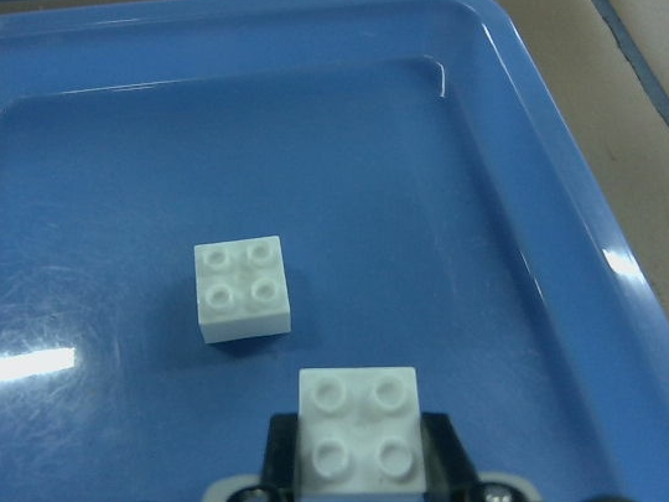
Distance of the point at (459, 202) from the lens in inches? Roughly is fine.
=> 10
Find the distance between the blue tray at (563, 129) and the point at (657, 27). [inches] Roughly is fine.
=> 6
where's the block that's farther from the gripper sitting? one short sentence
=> It is sitting on the tray.
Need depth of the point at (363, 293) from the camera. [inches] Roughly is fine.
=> 9
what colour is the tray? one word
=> Blue
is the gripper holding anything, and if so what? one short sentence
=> It is holding a white toy brick with four studs on top.
